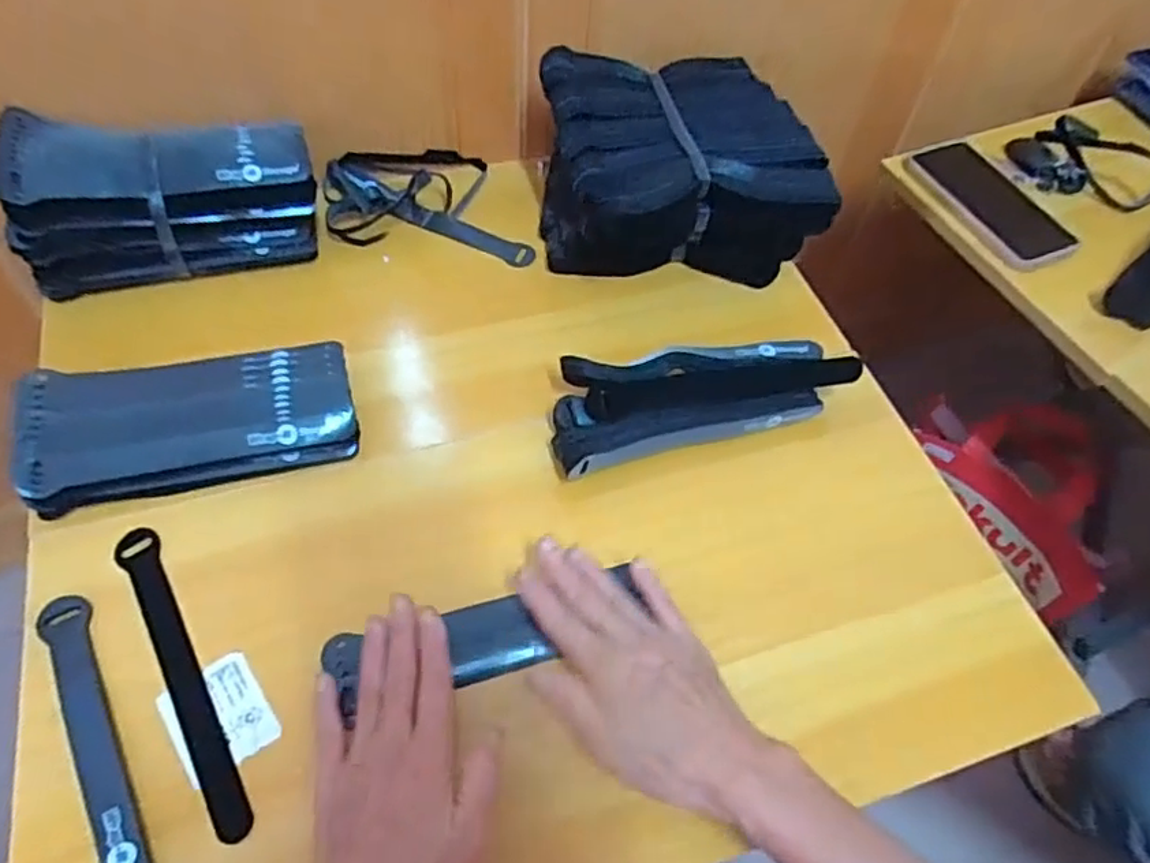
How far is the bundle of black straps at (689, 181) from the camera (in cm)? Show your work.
Opposite edges: (542, 193), (840, 194)
Actual size parallel to the image plane ~ 24.6 cm
Size in the image = sqrt((840 - 542)**2 + (194 - 193)**2) = 298 px
Focal length ~ 770 px
Depth = focal length * actual size / size in the image = 770 * 24.6 / 298 = 63.6 cm
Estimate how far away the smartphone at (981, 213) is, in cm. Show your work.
Opposite edges: (925, 150), (1053, 261)
Actual size parallel to the image plane ~ 15.7 cm
Size in the image = sqrt((1053 - 925)**2 + (261 - 150)**2) = 169 px
Depth = focal length * actual size / size in the image = 770 * 15.7 / 169 = 71.5 cm
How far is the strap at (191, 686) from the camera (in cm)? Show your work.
Opposite edges: (131, 531), (237, 844)
Actual size parallel to the image plane ~ 18.9 cm
Size in the image = sqrt((237 - 131)**2 + (844 - 531)**2) = 330 px
Depth = focal length * actual size / size in the image = 770 * 18.9 / 330 = 44.1 cm
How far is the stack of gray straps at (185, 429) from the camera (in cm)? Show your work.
Opposite edges: (10, 450), (349, 383)
Actual size parallel to the image plane ~ 23.0 cm
Size in the image = sqrt((349 - 10)**2 + (450 - 383)**2) = 346 px
Depth = focal length * actual size / size in the image = 770 * 23.0 / 346 = 51.2 cm
